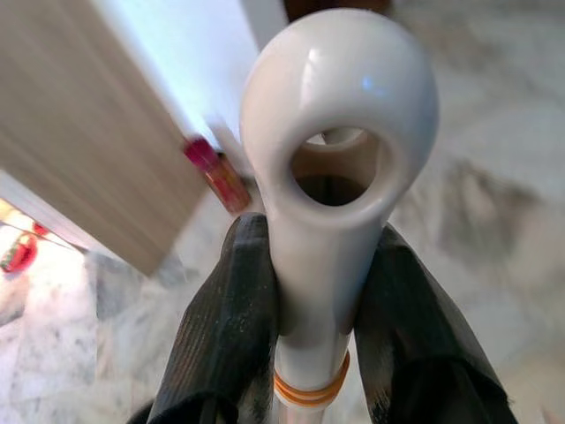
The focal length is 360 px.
What's the spatial distance between the broom at pixel (340,159) and the spot at pixel (548,360)? No need to be exact. Reply in plain English.
The estimated distance from the spot at pixel (548,360) to the broom at pixel (340,159) is 971 mm.
The broom at pixel (340,159) and the spot at pixel (52,193): which one is nearer to the camera? Reply in plain English.
Checking the broom at pixel (340,159) against the spot at pixel (52,193), the one with less depth is the broom at pixel (340,159).
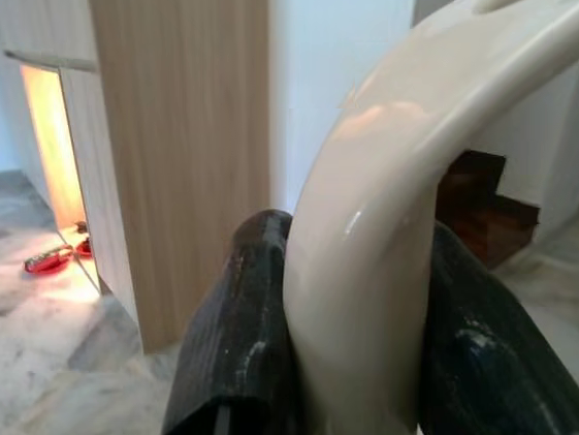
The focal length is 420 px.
What's the spatial distance between the spot at pixel (164,260) and the spot at pixel (234,78)? No need to be exact. Reply in plain English.
The estimated distance from the spot at pixel (234,78) to the spot at pixel (164,260) is 499 mm.
The spot at pixel (342,426) and the spot at pixel (234,78): which one is nearer to the camera? Reply in plain English.
Checking the spot at pixel (342,426) against the spot at pixel (234,78), the one with less depth is the spot at pixel (342,426).
